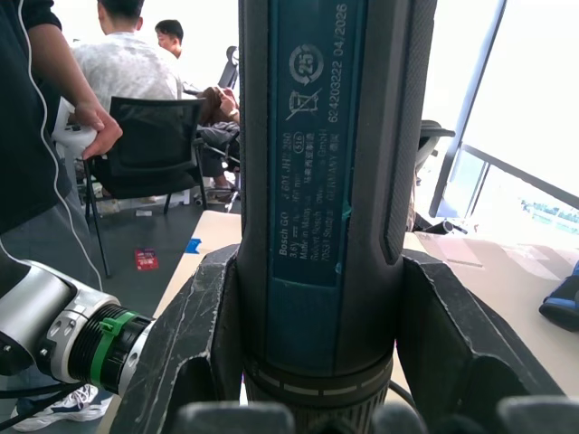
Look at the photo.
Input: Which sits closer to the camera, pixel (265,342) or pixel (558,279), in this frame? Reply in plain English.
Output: Pixel (265,342).
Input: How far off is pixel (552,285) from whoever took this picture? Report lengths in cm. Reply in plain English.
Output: About 56 cm.
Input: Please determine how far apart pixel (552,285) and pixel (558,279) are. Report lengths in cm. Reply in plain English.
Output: That's roughly 3 cm.
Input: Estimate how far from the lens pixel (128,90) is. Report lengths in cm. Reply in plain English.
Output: It's about 141 cm away.
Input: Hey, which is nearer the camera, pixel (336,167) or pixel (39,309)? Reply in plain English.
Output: That's pixel (336,167).
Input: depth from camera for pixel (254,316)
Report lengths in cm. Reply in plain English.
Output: It's 8 cm away.
